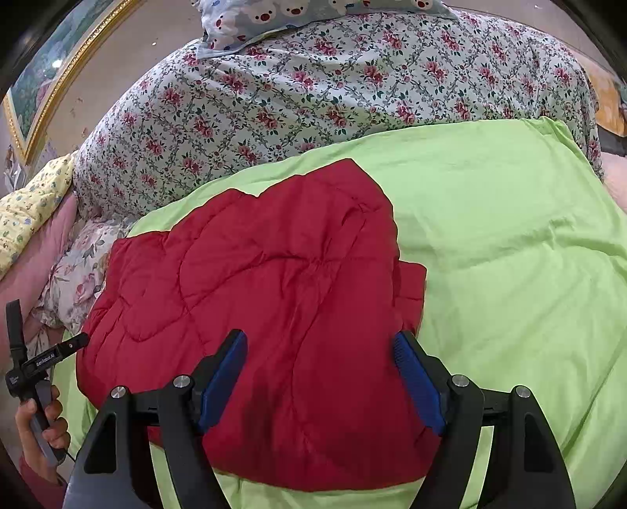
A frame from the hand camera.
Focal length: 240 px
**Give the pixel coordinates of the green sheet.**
<509, 274>

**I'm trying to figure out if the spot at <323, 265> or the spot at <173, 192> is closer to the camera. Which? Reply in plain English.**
It's the spot at <323, 265>.

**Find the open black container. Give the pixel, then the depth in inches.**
No open black container in view, so I can't say.

